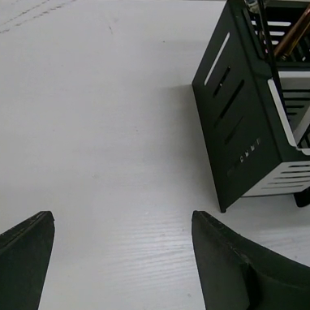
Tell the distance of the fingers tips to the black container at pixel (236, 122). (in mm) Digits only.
216

